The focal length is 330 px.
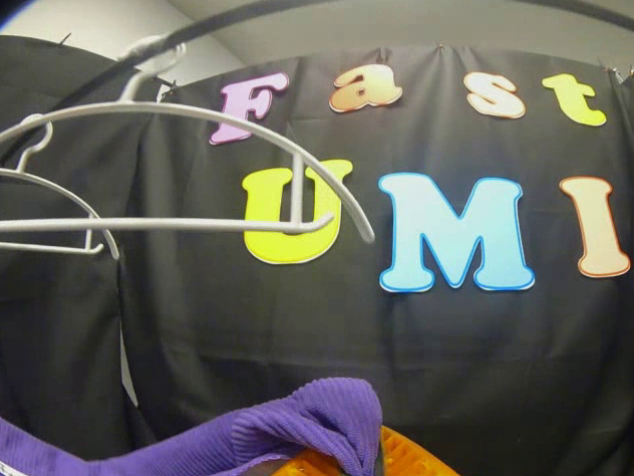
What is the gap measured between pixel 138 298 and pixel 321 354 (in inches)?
24.50

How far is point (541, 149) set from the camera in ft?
2.167

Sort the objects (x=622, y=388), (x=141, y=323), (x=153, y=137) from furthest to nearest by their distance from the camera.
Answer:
1. (x=153, y=137)
2. (x=141, y=323)
3. (x=622, y=388)

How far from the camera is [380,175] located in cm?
76.9

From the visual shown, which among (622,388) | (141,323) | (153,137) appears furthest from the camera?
(153,137)

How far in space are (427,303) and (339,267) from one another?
8.41 inches

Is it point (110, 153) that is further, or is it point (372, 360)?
point (110, 153)

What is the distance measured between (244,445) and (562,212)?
79.1cm

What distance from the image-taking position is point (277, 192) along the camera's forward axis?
0.864m

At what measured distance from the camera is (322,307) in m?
0.689

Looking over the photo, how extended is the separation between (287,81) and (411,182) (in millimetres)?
633

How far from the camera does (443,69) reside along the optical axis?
2.772ft

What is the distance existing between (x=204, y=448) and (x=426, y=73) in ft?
3.608

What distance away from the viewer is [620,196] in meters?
0.545

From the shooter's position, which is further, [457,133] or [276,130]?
[276,130]

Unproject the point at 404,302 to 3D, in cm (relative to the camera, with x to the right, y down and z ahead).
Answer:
(18.1, 15.1, 63.5)

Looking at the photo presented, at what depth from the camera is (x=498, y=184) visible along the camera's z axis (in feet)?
2.182

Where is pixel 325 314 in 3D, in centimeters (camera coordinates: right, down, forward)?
(1.7, 18.8, 68.0)

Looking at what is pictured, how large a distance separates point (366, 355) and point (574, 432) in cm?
59.8

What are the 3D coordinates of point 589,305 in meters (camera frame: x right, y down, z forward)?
(0.592, 0.147, 0.501)

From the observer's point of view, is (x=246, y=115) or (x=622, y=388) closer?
(x=622, y=388)

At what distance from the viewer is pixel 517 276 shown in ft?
1.905

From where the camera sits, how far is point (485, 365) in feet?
1.765
